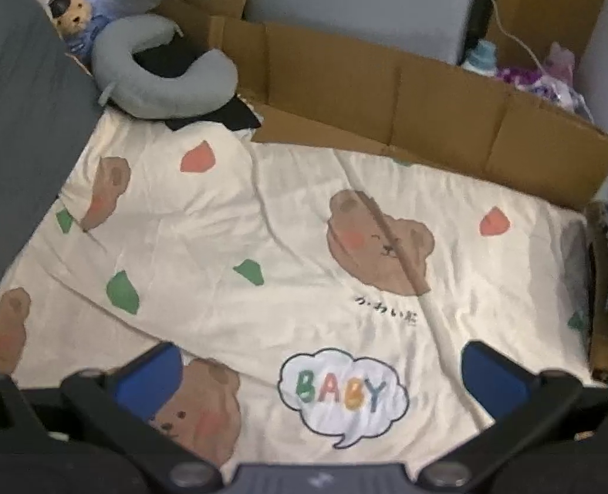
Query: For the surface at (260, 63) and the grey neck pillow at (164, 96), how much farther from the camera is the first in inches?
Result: With the grey neck pillow at (164, 96) set to zero depth, the surface at (260, 63) sits at 5.1 in.
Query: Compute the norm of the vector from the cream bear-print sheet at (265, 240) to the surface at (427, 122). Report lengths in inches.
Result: The estimated distance from the surface at (427, 122) to the cream bear-print sheet at (265, 240) is 15.5 in.
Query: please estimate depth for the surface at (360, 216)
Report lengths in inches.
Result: The estimated depth of the surface at (360, 216) from the camera is 29.6 in.
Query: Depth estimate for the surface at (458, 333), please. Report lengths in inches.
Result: The camera sees the surface at (458, 333) at a depth of 24.5 in.
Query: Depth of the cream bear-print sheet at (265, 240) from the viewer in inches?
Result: The cream bear-print sheet at (265, 240) appears at a camera distance of 28.2 in.
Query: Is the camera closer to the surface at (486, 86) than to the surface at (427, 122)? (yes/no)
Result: yes
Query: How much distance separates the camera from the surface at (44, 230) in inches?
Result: The surface at (44, 230) appears at a camera distance of 28.1 in.
